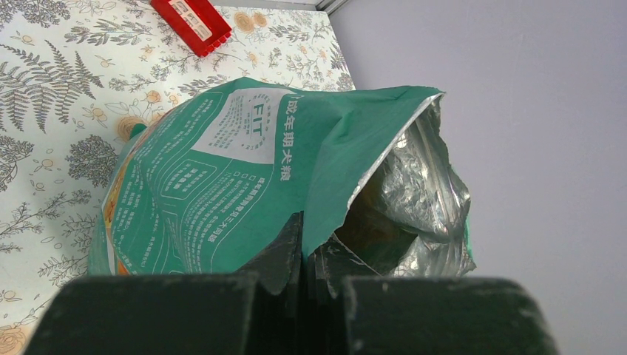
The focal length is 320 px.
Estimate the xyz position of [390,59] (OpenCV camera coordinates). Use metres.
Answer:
(0.166, -0.269, 0.703)

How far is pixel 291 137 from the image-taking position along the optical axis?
0.523ft

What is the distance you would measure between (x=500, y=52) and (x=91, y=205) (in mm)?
676

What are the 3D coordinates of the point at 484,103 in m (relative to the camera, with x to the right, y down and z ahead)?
(0.327, -0.150, 0.608)

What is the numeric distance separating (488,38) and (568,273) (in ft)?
1.549

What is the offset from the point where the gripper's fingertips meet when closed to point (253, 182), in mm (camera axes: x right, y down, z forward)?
(-29, -18, 10)

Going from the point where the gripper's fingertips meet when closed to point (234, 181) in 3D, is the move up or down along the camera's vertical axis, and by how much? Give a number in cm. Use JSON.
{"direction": "up", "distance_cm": 1.8}

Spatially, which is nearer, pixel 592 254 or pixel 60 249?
pixel 60 249

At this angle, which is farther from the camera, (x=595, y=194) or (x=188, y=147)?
(x=595, y=194)

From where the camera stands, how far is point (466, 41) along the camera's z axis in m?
0.594

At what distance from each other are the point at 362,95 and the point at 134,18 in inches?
17.10

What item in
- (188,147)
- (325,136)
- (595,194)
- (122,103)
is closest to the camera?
(325,136)

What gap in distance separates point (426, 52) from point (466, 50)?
0.260ft

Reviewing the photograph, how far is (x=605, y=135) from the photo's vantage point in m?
0.508

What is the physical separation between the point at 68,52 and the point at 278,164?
384mm

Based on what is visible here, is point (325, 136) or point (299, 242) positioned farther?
point (325, 136)

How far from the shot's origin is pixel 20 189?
32.5 centimetres

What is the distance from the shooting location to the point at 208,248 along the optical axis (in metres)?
0.154

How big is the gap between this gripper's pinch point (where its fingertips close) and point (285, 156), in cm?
3.4

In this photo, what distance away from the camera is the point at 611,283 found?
56.7cm

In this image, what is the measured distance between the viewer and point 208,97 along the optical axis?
212mm

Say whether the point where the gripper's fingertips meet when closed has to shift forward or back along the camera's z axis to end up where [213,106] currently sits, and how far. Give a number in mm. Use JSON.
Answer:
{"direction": "forward", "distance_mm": 57}

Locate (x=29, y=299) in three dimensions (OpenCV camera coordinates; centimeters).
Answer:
(-28.5, 11.9, 31.4)

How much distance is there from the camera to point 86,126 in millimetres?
375

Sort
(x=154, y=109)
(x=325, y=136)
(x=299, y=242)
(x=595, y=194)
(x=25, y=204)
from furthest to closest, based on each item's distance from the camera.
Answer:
(x=595, y=194) → (x=154, y=109) → (x=25, y=204) → (x=325, y=136) → (x=299, y=242)

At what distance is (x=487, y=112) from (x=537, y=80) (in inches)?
3.73

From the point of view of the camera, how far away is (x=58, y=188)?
346 mm
